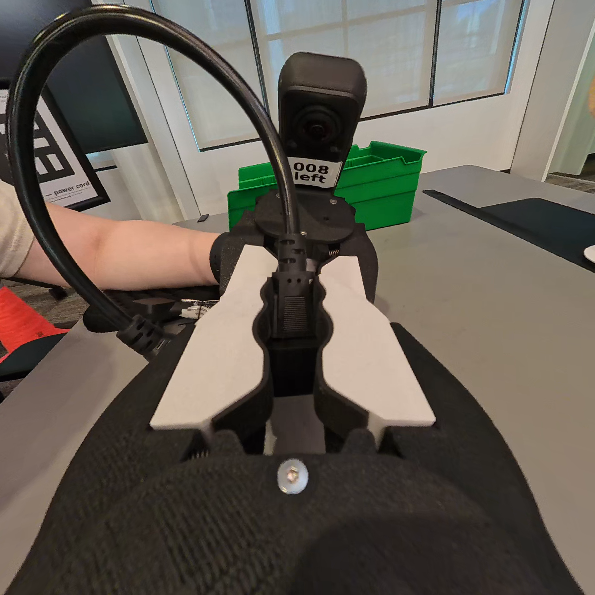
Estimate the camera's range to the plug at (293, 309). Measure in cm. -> 13.1
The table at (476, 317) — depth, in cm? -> 23.7
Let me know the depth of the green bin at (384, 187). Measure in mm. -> 381
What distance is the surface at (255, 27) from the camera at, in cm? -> 208.5
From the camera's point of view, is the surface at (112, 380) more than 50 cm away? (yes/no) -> no
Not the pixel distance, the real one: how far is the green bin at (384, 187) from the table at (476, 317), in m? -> 0.231
